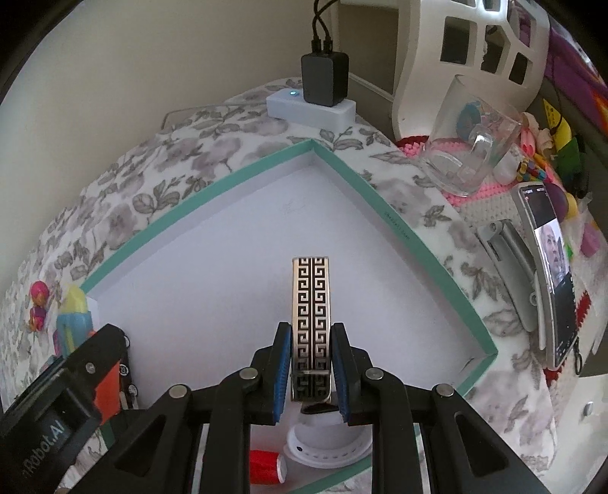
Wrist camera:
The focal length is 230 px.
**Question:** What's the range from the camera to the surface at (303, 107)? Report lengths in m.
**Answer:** 0.24

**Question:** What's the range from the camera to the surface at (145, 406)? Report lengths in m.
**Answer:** 0.13

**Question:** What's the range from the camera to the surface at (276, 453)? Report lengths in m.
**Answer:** 0.11

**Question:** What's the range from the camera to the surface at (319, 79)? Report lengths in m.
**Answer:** 0.20

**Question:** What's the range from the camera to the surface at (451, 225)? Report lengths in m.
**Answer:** 0.18

